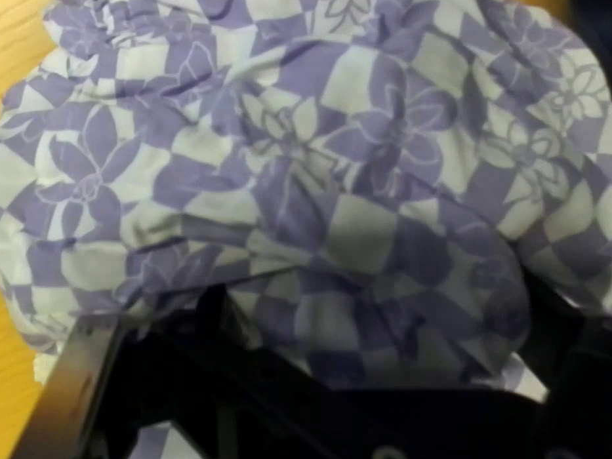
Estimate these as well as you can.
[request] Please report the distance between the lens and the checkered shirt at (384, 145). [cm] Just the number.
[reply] 12.0
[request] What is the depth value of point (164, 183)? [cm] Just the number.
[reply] 11.7
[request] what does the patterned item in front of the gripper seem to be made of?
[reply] It looks like thin woven fabric, maybe cotton.
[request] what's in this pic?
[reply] A close-up of a bunched-up purple and white floral checked cloth, with a black gripper at the bottom of the frame.
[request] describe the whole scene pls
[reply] A crumpled purple and white cloth with a checked flower print fills most of the view, lying on a yellowish-brown surface. Dark gripper parts reach in along the bottom edge, right up against the folds. The picture is slightly blurry.
